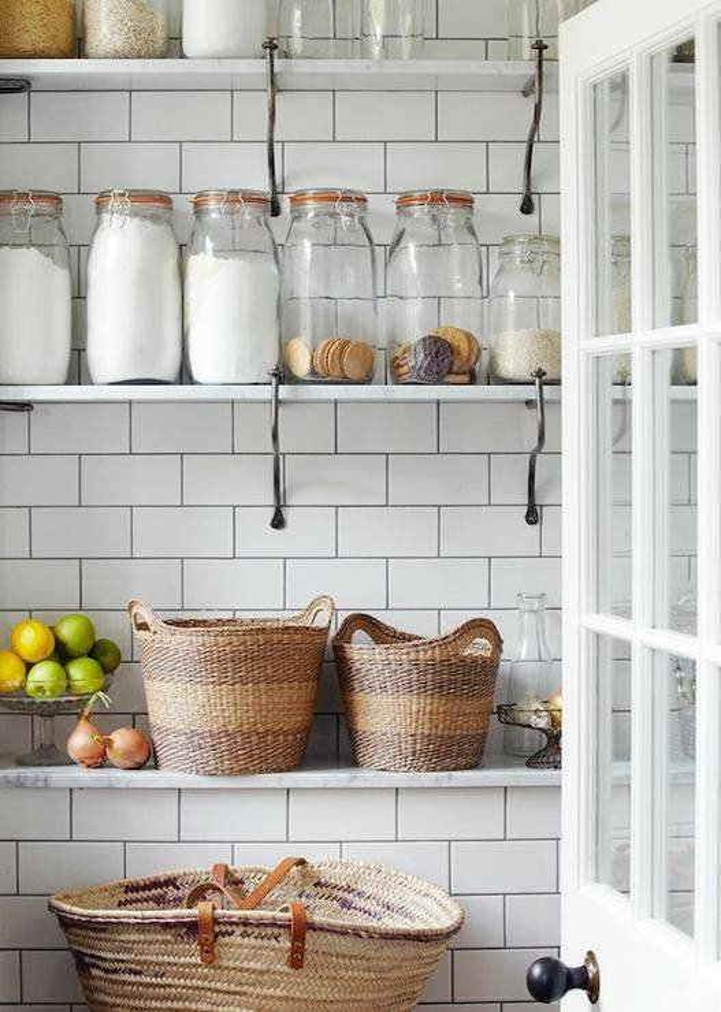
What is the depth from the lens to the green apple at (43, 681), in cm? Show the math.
Edge pixels: (25, 679), (67, 679)
Physical size parallel to the image plane: about 6.8 cm
Apparent size = 67 - 25 = 42 px
Focal length: about 1420 px
Depth = focal length * physical size / apparent size = 1420 * 6.8 / 42 = 229.9 cm
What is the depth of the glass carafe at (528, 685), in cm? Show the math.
Edge pixels: (536, 593), (529, 757)
Physical size parallel to the image plane: about 28.5 cm
Apparent size = sqrt((536 - 529)^2 + (757 - 593)^2) = 164 px
Depth = focal length * physical size / apparent size = 1420 * 28.5 / 164 = 246.8 cm
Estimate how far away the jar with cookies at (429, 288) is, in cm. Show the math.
Edge pixels: (434, 191), (434, 383)
Physical size parallel to the image plane: about 31.7 cm
Apparent size = 383 - 191 = 192 px
Depth = focal length * physical size / apparent size = 1420 * 31.7 / 192 = 234.4 cm
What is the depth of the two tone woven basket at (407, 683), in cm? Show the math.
Edge pixels: (332, 648), (503, 648)
Physical size parallel to the image plane: about 27.6 cm
Apparent size = 503 - 332 = 171 px
Depth = focal length * physical size / apparent size = 1420 * 27.6 / 171 = 229.2 cm
